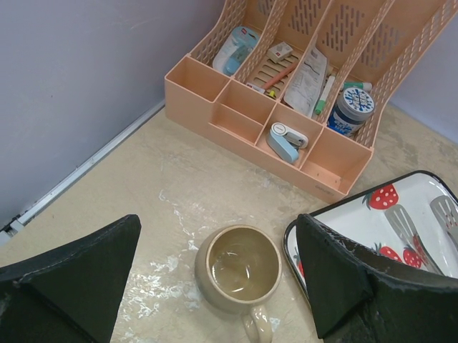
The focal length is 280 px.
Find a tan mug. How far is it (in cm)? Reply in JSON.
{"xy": [237, 271], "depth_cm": 37.4}
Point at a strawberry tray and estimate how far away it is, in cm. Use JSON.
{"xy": [358, 217], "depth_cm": 45.6}
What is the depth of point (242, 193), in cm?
43.9
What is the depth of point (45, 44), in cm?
30.9
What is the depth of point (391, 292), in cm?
6.2
